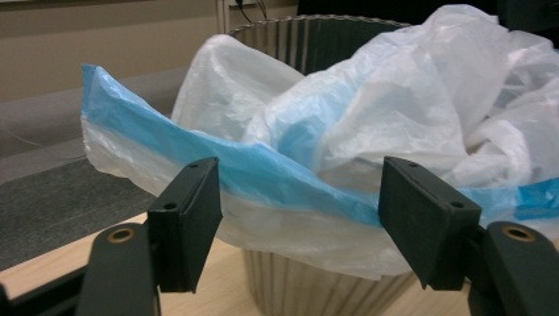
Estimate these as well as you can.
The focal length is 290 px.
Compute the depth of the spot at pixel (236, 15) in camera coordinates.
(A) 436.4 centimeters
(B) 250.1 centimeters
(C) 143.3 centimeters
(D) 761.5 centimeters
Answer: C
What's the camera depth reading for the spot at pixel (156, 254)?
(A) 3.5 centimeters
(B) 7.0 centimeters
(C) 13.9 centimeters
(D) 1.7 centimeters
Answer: B
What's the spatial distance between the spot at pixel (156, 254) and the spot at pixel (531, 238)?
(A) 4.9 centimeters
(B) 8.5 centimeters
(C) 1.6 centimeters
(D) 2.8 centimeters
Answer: B
